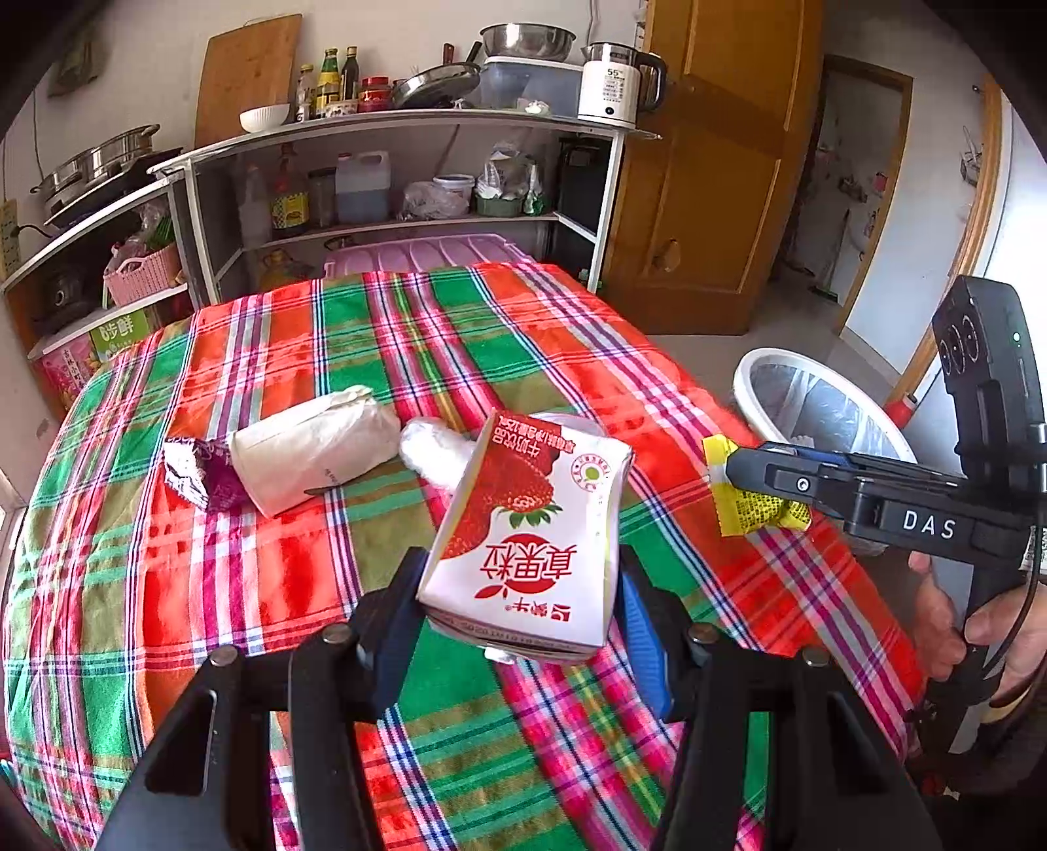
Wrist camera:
> Suppose the lens faces south horizontally: is the purple wrapper near (197, 469) more to the west or east of the image centre?
east
> To tow the yellow wrapper near (746, 498) further from the centre of the photo, which side of it should the rope be tied to, right or left?
right
> From the camera's angle, does the yellow wrapper near (746, 498) head right if it's pushed at the purple wrapper near (197, 469)?
no
